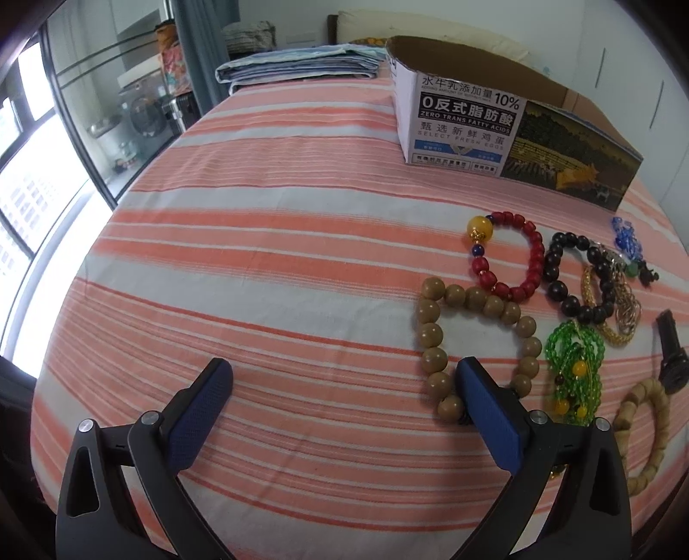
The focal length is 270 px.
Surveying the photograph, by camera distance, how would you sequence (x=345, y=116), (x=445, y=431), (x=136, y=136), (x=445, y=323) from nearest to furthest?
(x=445, y=431) → (x=445, y=323) → (x=345, y=116) → (x=136, y=136)

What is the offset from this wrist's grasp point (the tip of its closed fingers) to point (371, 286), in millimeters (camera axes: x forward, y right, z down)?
(4, 15, -34)

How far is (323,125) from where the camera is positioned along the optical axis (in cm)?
24.1

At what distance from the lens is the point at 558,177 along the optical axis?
0.171 meters

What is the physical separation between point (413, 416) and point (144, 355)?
0.464ft

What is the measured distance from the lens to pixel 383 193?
0.576 feet

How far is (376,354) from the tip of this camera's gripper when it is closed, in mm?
22

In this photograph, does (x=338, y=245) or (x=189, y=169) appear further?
(x=189, y=169)

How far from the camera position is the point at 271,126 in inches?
9.81

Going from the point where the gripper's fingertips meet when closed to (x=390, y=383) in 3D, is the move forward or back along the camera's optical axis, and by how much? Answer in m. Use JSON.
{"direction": "back", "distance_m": 0.023}

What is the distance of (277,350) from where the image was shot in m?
0.117

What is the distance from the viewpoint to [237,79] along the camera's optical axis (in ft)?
1.217

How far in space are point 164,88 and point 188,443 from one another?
2.260 meters

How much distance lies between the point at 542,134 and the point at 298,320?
0.750 ft

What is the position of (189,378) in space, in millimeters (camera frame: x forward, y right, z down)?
(109, -75, 46)

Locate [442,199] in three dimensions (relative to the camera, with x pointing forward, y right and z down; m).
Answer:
(0.172, 0.070, -0.061)

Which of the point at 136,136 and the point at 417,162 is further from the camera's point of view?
the point at 136,136

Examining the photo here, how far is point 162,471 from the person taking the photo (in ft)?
0.139

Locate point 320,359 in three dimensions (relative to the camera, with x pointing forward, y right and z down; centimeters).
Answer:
(11.5, -1.0, 3.3)

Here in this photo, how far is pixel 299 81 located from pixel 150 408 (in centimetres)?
50.2

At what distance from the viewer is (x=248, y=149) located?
22.2 cm

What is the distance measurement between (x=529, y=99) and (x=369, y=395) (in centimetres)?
22.3

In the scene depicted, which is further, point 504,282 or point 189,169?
point 189,169

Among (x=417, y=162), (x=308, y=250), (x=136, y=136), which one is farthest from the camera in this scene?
(x=136, y=136)

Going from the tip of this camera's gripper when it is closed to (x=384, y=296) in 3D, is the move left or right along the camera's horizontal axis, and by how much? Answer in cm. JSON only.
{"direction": "right", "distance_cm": 2.1}

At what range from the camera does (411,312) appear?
0.413 ft

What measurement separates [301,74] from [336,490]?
548 mm
